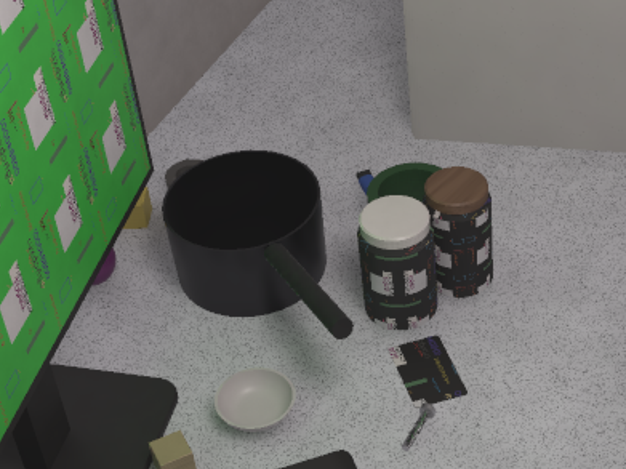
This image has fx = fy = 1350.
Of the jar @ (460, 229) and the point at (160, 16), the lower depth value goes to the jar @ (460, 229).
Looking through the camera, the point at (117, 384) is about 4.5 feet away.
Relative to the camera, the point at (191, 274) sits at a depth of 4.7 feet.
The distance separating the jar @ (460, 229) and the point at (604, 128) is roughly 1.0 feet.
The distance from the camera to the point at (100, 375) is 4.5 feet.
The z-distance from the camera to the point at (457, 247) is 4.5 feet.
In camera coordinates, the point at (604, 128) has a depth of 5.1 feet.
